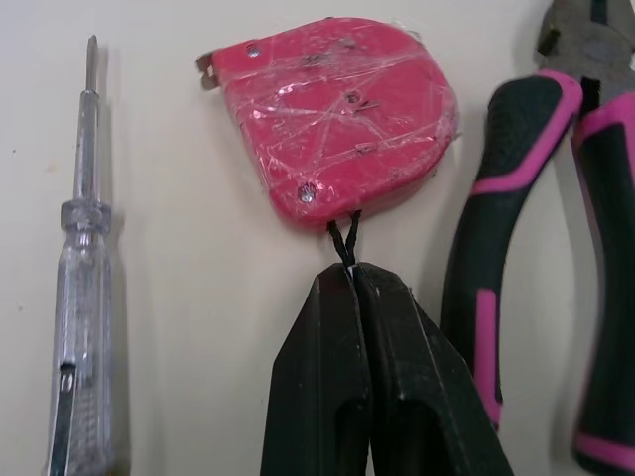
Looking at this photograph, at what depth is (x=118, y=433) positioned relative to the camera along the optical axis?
3.66 inches

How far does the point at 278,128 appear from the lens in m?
0.103

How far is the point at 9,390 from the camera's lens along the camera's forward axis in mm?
100

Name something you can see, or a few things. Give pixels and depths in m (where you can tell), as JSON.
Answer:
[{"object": "pink tape measure", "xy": [337, 119], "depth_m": 0.103}, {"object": "clear screwdriver", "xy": [79, 249]}]

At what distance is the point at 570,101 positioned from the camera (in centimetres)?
10.5

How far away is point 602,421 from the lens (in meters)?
0.084

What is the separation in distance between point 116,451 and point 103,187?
7.4cm

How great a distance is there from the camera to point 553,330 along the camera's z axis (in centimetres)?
9.9

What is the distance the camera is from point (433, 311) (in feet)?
0.336

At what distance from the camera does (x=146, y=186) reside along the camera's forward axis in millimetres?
119

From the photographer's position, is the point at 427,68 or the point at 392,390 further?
the point at 427,68

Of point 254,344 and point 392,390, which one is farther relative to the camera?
point 254,344

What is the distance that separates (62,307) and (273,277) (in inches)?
2.12

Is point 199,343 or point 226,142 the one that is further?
point 226,142

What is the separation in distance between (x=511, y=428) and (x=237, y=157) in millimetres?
105

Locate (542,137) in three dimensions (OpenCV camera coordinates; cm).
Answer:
(5.9, -2.7, 10.3)

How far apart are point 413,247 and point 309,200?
0.110ft

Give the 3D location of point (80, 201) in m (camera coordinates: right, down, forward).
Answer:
(-0.067, -0.010, 0.108)
